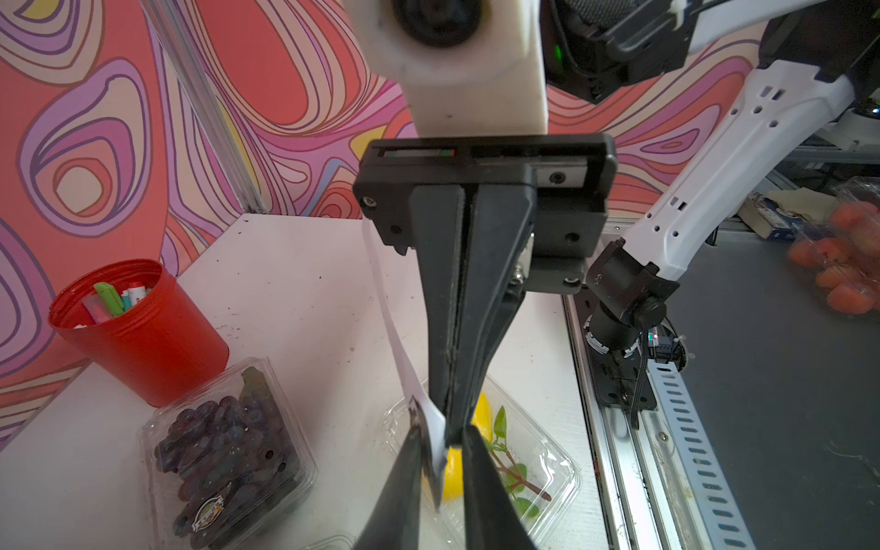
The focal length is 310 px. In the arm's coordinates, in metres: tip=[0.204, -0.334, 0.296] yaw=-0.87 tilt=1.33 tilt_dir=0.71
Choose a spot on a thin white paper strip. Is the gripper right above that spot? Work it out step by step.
Thin white paper strip: at (431, 424)
Where the gripper would land: (442, 443)
Gap right in the image ≈ -0.003 m
Gap up in the image ≈ 0.001 m
Image right, in the arm's axes = (cos(yaw), sin(yaw)) = (cos(-0.87), sin(-0.87)) = (0.645, -0.764)
Image up, in the arm's axes = (-sin(yaw), cos(yaw)) = (0.764, 0.645)
Move = gap right × image right + gap up × image up = -0.003 × (0.645, -0.764) + 0.001 × (0.764, 0.645) = (-0.001, 0.003) m
Goal = tip + move = (0.204, -0.334) + (-0.001, 0.003) = (0.203, -0.331) m
Length of the move = √((-0.001)² + 0.003²) = 0.003 m
Lined up (within 0.02 m)? 0.003 < 0.02, so yes
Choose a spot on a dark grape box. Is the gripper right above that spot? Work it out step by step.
Dark grape box: at (285, 427)
Where the gripper would land: (442, 443)
Gap right in the image ≈ -0.171 m
Gap up in the image ≈ 0.106 m
Image right, in the arm's axes = (cos(yaw), sin(yaw)) = (cos(-0.87), sin(-0.87)) = (0.645, -0.764)
Image up, in the arm's axes = (-sin(yaw), cos(yaw)) = (0.764, 0.645)
Move = gap right × image right + gap up × image up = -0.171 × (0.645, -0.764) + 0.106 × (0.764, 0.645) = (-0.029, 0.199) m
Goal = tip + move = (0.204, -0.334) + (-0.029, 0.199) = (0.175, -0.135) m
Length of the move = √((-0.029)² + 0.199²) = 0.201 m
Lined up (within 0.02 m)? 0.201 ≥ 0.02, so no
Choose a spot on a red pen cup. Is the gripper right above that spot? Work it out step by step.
Red pen cup: at (143, 343)
Where the gripper would land: (442, 443)
Gap right in the image ≈ -0.341 m
Gap up in the image ≈ 0.174 m
Image right, in the arm's axes = (cos(yaw), sin(yaw)) = (cos(-0.87), sin(-0.87)) = (0.645, -0.764)
Image up, in the arm's axes = (-sin(yaw), cos(yaw)) = (0.764, 0.645)
Move = gap right × image right + gap up × image up = -0.341 × (0.645, -0.764) + 0.174 × (0.764, 0.645) = (-0.087, 0.373) m
Goal = tip + move = (0.204, -0.334) + (-0.087, 0.373) = (0.117, 0.039) m
Length of the move = √((-0.087)² + 0.373²) = 0.383 m
Lined up (within 0.02 m)? 0.383 ≥ 0.02, so no
